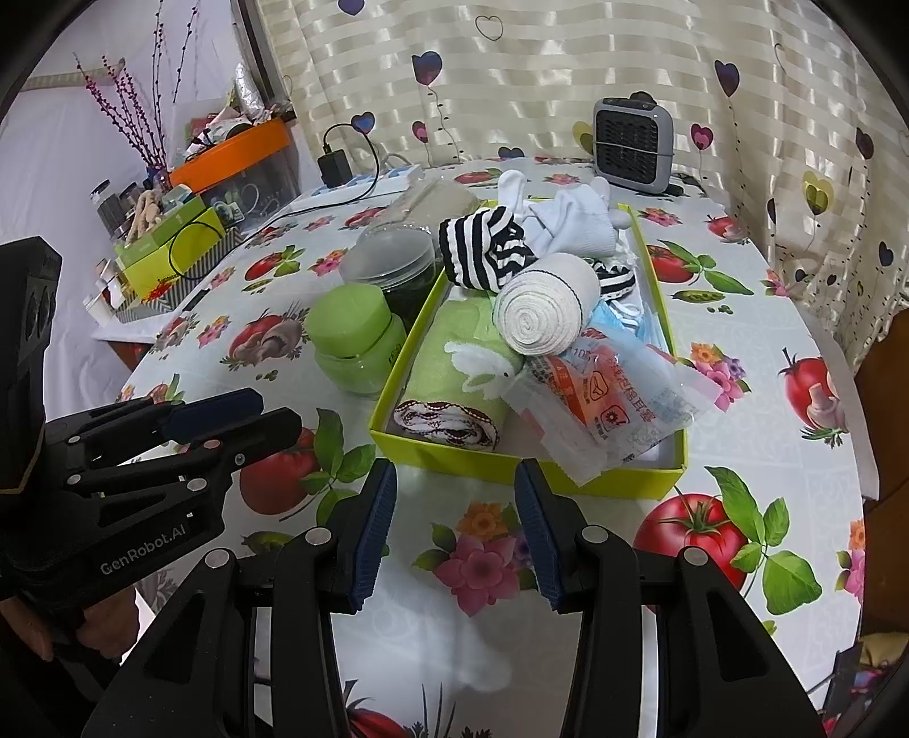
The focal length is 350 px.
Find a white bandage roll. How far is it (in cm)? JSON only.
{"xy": [544, 308], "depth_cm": 15.1}
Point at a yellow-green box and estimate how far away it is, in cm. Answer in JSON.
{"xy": [639, 482], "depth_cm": 13.5}
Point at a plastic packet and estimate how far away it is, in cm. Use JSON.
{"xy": [601, 403], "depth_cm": 14.5}
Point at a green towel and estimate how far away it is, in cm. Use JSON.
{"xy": [453, 403], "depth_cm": 16.5}
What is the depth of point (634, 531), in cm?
13.9
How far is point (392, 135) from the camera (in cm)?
54.7
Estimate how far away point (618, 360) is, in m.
0.148
